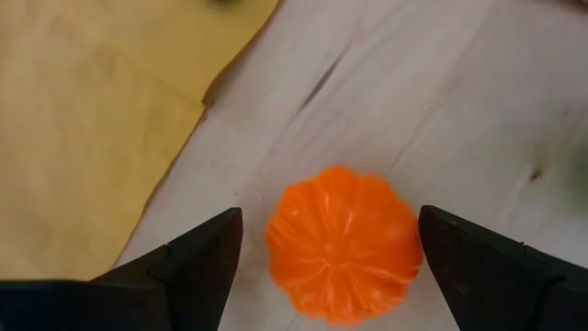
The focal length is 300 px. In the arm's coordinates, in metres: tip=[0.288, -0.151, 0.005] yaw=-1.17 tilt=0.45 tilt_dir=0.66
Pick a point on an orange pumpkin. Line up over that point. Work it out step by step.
Orange pumpkin: pixel (342, 245)
Going straight down, the gripper lands at: (324, 220)
Error right in the picture ≈ 0.007 m
Error up in the picture ≈ -0.005 m
Picture right, in the arm's axes = (cos(yaw), sin(yaw)) = (cos(-1.17), sin(-1.17)) = (0.390, -0.921)
Picture up, in the arm's axes = (-sin(yaw), cos(yaw)) = (0.921, 0.390)
Move = error right × picture right + error up × picture up = 0.007 × (0.390, -0.921) + (-0.005) × (0.921, 0.390) = (-0.002, -0.008) m
New position = tip + move = (0.288, -0.151) + (-0.002, -0.008) = (0.286, -0.159) m
Distance to move = √((-0.002)² + (-0.008)²) = 0.008 m
Already lined up (within 0.02 m)? 0.008 < 0.02, so yes
